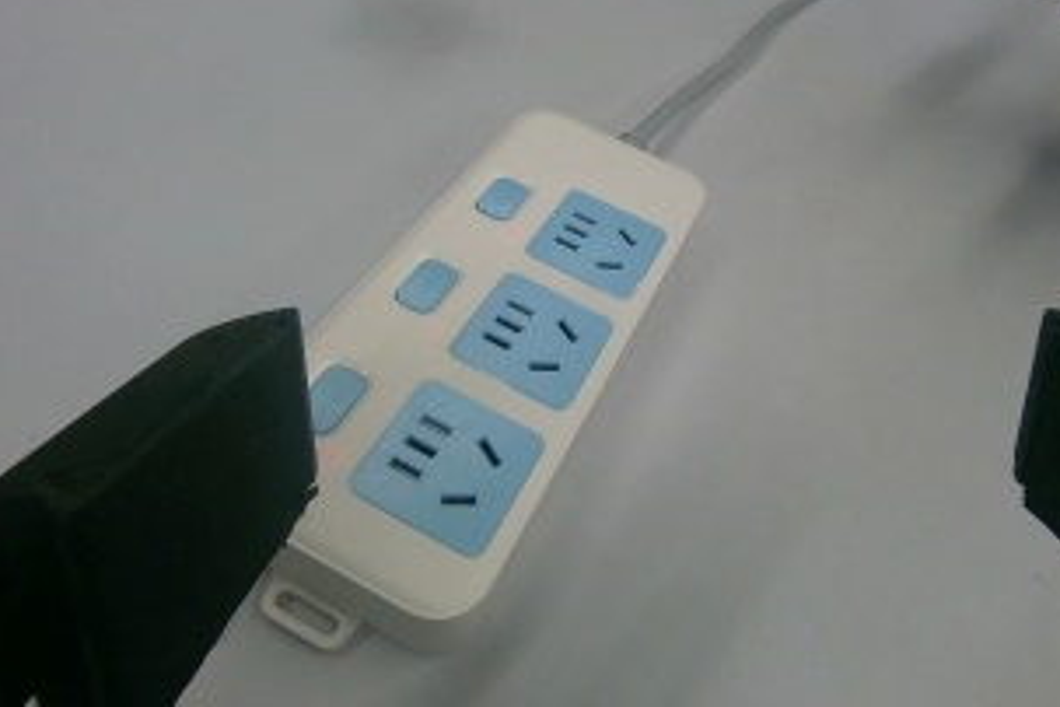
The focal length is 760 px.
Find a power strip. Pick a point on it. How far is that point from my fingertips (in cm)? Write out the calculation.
Where the fingertips would meet: at (659, 337), depth ≈ 11.4 cm
Power strip: at (463, 355), depth ≈ 19.6 cm
Forward = object depth − fingertip depth = 19.6 − 11.4 = 8.2 cm
Right of the fingertips ≈ -4.4 cm
Down from the fingertips ≈ 1.0 cm
Total distance = √(forward² + right² + down²) = √(8.2² + (-4.4)² + 1.0²) = 9.4 cm
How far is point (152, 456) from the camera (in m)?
0.062
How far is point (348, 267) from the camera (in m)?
0.242
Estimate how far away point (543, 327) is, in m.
0.207
